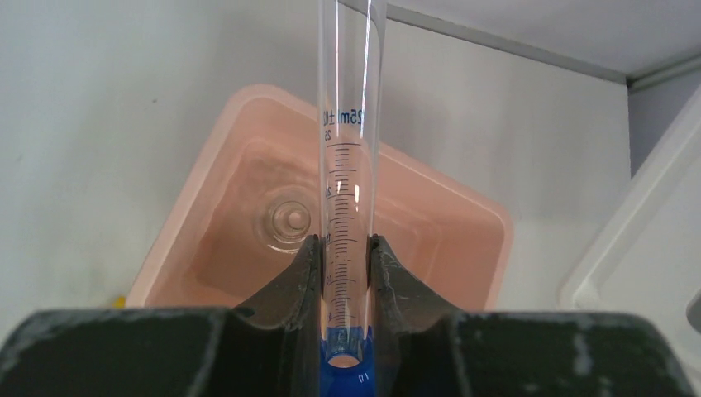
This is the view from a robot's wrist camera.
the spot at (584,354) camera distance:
31 mm
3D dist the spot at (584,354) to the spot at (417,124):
482 mm
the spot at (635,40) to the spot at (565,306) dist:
471 mm
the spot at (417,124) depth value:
492 mm
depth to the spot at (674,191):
337 mm
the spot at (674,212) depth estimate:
335 mm
